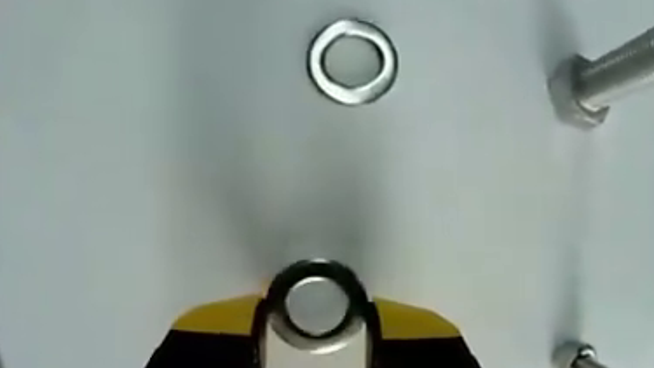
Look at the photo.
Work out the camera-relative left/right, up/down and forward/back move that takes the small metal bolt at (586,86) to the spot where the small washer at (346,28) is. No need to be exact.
left 9 centimeters / up 2 centimeters / forward 3 centimeters
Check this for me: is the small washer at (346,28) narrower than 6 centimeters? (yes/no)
yes
